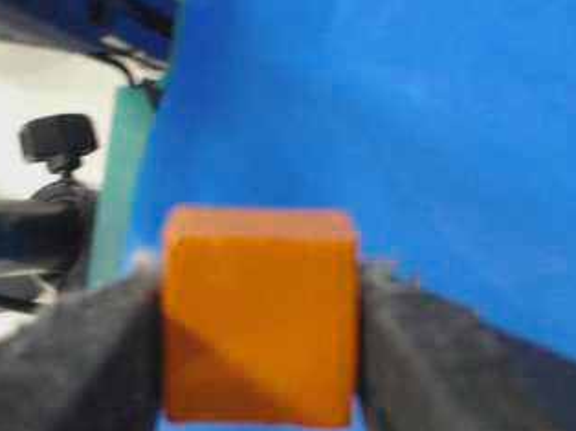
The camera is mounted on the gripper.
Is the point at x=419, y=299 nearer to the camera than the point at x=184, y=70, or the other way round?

Should be the point at x=419, y=299.

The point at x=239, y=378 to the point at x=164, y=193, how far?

About 22.8 cm, straight-line.

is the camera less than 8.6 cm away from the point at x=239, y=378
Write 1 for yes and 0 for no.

0

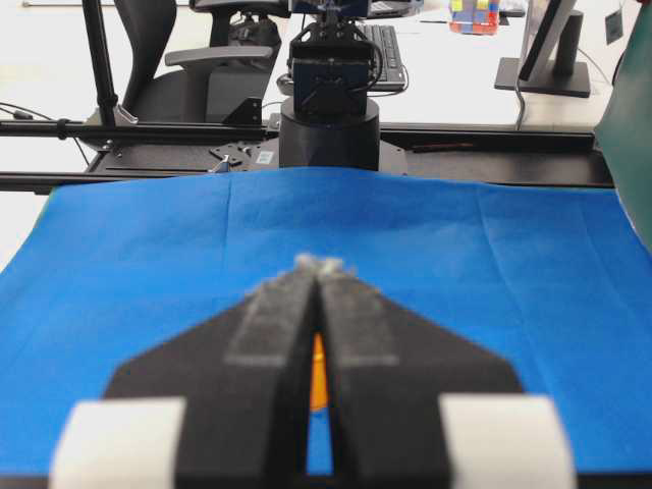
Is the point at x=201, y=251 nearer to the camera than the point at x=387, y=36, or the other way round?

Should be the point at x=201, y=251.

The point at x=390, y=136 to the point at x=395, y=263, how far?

About 30.9 cm, straight-line.

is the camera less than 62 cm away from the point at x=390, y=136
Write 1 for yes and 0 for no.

0

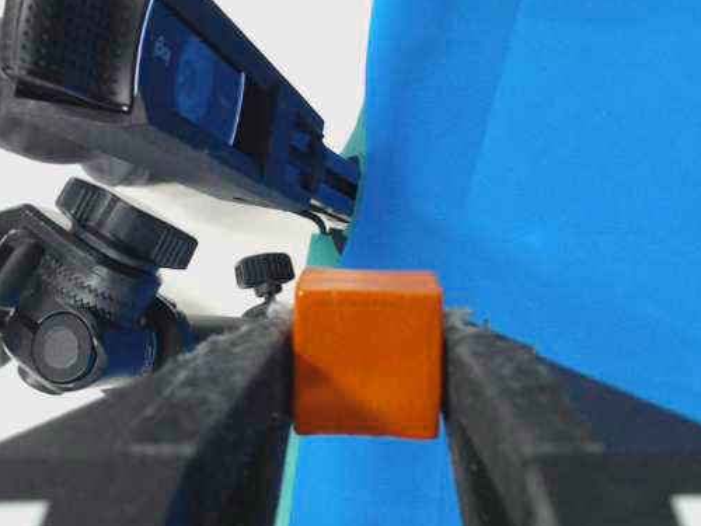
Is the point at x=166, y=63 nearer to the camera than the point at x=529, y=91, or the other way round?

Should be the point at x=166, y=63.

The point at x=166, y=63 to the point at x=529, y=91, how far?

About 24.0 cm, straight-line.

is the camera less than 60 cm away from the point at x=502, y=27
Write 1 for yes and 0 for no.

1

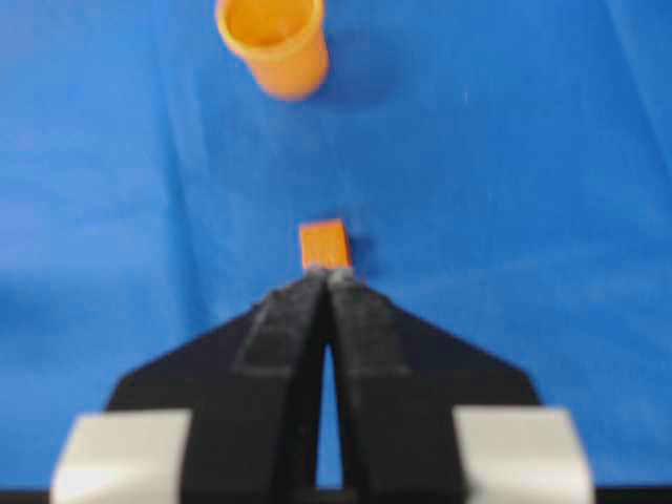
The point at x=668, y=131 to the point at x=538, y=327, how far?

About 13.7 cm, straight-line.

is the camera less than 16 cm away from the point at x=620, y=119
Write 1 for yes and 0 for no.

0

